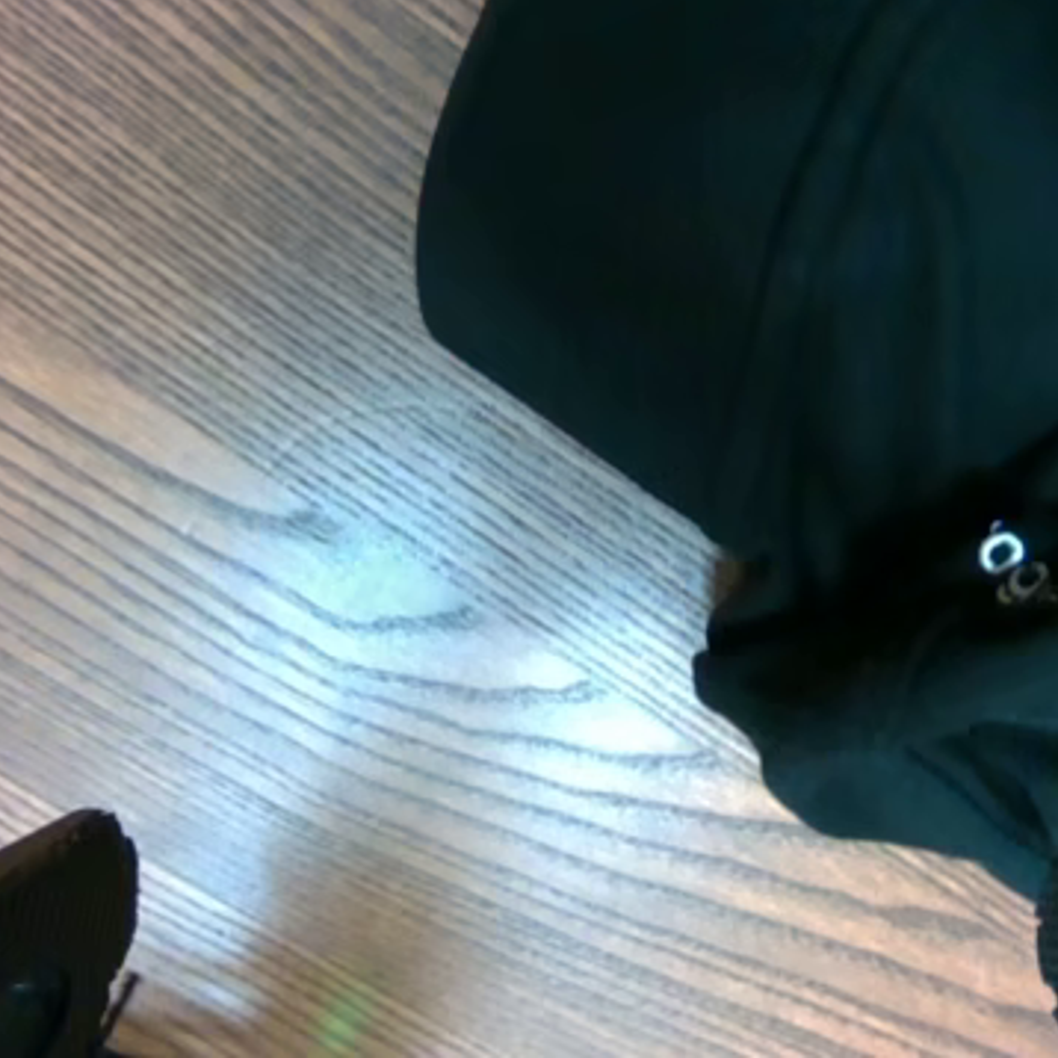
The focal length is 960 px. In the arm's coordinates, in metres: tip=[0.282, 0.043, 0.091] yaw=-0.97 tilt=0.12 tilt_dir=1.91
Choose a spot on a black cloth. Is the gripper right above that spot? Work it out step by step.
Black cloth: at (988, 279)
Going straight down, the gripper lands at: (651, 496)
Offset right in the image ≈ 0.052 m
Offset up in the image ≈ 0.044 m
Image right, in the arm's axes = (cos(yaw), sin(yaw)) = (cos(-0.97), sin(-0.97)) = (0.565, -0.825)
Image up, in the arm's axes = (-sin(yaw), cos(yaw)) = (0.825, 0.565)
Move = offset right × image right + offset up × image up = 0.052 × (0.565, -0.825) + 0.044 × (0.825, 0.565) = (0.066, -0.018) m
New position = tip + move = (0.282, 0.043) + (0.066, -0.018) = (0.348, 0.025) m
Length of the move = √(0.066² + (-0.018)²) = 0.068 m
Lined up (within 0.02 m)? 0.068 ≥ 0.02, so no
